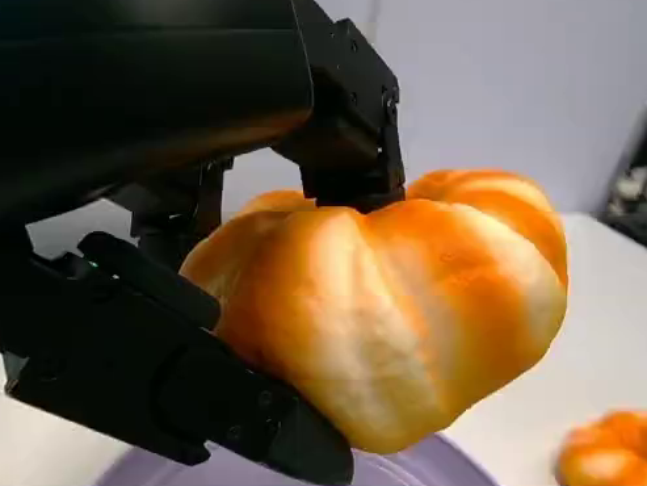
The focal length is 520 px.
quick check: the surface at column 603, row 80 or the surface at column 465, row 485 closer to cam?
The surface at column 465, row 485.
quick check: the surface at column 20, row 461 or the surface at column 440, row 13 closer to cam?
The surface at column 20, row 461.
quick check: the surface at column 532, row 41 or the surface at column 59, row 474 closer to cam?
The surface at column 59, row 474.
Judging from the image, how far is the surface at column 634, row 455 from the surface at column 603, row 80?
370 mm.
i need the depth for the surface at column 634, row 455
253 mm.
